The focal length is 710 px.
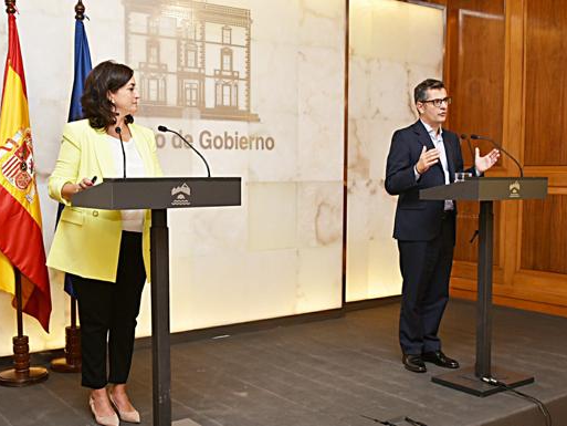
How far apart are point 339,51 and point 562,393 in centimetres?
304

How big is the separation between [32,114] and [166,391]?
2116mm

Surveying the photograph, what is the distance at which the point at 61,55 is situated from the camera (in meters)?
4.24

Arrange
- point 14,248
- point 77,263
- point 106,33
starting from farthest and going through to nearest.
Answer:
1. point 106,33
2. point 14,248
3. point 77,263

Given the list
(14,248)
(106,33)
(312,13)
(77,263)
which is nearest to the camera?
(77,263)

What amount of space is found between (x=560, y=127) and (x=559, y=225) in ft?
2.50

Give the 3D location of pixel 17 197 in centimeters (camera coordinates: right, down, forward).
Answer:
(-140, -8, 372)

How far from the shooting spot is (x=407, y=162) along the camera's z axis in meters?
3.96

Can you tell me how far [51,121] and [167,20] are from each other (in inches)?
40.6

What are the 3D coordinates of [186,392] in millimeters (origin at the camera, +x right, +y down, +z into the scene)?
(-506, 932, 3710)

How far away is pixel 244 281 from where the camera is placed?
5136 millimetres

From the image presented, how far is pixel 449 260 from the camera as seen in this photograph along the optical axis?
4163 mm

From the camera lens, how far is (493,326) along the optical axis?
5258 mm

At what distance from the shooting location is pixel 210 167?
4877 mm

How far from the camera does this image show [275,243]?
5.30 meters

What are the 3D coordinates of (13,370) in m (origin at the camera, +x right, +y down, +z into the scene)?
(-1.51, 0.88, 3.98)

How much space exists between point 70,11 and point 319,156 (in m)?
2.15

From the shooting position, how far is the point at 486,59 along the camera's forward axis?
243 inches

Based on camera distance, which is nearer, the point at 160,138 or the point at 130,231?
the point at 130,231

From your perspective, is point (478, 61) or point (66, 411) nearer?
point (66, 411)

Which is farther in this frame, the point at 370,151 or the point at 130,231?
the point at 370,151

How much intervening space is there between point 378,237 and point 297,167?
1159 millimetres

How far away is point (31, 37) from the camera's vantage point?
4.14 m
